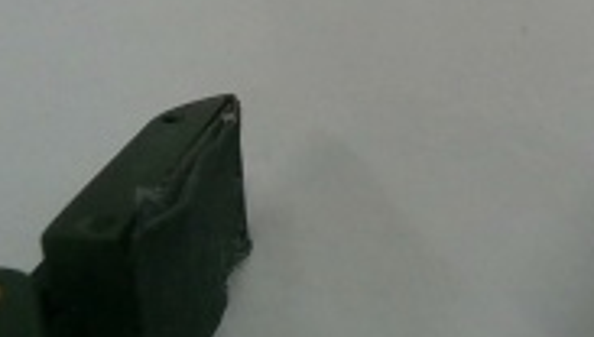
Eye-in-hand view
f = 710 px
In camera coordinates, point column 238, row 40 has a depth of 4.9 in.
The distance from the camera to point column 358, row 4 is 5.0 in.
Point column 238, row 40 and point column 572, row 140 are 2.4 in apart.
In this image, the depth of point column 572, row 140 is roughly 4.3 in.
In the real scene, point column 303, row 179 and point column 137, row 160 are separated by 1.6 in, point to point.
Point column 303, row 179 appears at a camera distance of 4.4 in.
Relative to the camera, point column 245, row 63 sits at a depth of 4.9 in.
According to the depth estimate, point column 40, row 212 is 4.6 in from the camera.
